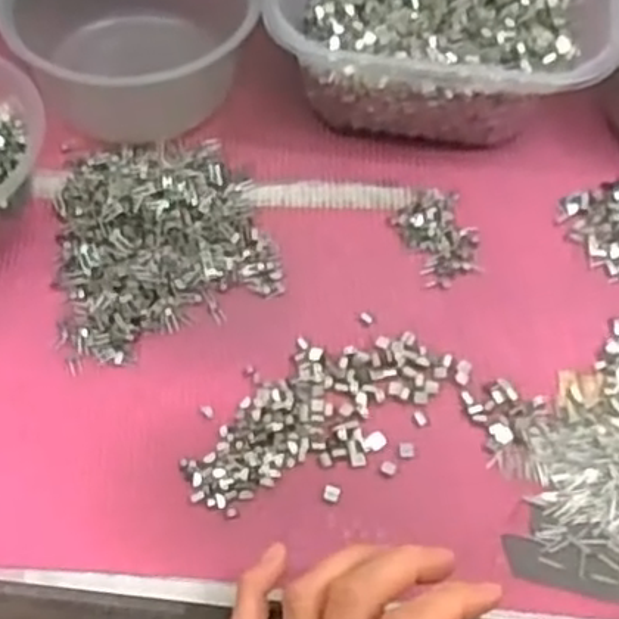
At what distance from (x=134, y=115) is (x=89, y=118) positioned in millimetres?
25

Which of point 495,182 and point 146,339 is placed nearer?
point 146,339

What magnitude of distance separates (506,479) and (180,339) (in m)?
0.165

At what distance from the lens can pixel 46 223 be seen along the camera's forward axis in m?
0.469

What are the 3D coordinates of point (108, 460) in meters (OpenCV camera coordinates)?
(-0.093, 0.070, 0.407)

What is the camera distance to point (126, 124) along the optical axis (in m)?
0.503

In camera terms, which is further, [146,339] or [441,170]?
[441,170]

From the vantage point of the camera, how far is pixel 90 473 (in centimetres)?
40.4

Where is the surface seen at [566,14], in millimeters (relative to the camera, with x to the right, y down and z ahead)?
(135, -156, 515)

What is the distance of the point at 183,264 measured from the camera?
45.7cm

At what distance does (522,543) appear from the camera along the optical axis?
0.404 m

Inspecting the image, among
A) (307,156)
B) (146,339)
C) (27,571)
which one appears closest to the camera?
(27,571)

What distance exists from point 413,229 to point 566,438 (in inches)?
5.17

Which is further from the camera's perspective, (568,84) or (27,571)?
(568,84)

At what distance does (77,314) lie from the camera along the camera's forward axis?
0.441 meters

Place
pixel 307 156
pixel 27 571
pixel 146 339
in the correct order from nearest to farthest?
pixel 27 571
pixel 146 339
pixel 307 156

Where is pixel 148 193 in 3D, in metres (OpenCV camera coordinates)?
(-0.084, -0.060, 0.468)

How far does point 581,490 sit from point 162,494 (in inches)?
7.34

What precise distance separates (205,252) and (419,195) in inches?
4.70

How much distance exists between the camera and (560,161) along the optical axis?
522mm

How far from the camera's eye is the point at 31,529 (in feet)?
1.281

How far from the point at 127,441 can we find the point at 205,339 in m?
0.064

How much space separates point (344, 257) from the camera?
0.474 m
